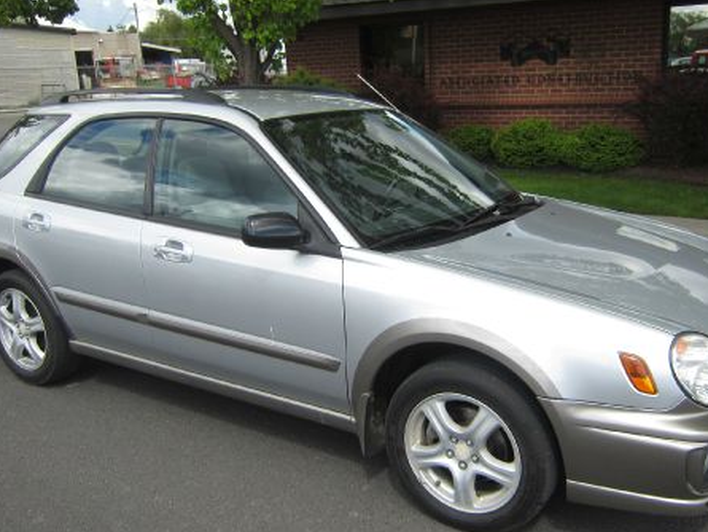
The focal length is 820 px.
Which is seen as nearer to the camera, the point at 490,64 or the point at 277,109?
the point at 277,109

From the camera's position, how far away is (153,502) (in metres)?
3.50

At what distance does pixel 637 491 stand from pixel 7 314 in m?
3.72

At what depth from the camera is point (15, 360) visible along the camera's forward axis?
4910 mm

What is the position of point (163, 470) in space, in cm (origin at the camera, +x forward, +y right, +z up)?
(378, -87, -94)

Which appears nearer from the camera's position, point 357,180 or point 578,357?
point 578,357

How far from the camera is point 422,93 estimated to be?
13019mm

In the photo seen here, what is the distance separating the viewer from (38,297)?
4.58m

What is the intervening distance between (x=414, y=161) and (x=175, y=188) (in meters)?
1.16

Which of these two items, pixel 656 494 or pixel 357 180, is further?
pixel 357 180

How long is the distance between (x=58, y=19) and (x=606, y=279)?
13.3m

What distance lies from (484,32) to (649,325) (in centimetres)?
1112

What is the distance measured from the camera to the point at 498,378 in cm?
297

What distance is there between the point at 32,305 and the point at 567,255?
307 centimetres

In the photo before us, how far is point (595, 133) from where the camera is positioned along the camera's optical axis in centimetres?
1123

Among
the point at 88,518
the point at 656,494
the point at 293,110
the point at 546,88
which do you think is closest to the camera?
the point at 656,494

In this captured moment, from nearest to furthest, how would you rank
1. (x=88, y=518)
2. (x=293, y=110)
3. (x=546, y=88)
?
(x=88, y=518) → (x=293, y=110) → (x=546, y=88)

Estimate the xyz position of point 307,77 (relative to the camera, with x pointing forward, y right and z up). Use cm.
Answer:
(1363, -75, 309)

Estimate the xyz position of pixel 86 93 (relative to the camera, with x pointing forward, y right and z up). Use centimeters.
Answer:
(480, -152, 98)

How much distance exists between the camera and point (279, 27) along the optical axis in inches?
300

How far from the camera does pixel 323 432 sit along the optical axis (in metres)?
4.08

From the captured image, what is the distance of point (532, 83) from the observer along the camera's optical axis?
503 inches

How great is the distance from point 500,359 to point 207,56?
6.81m
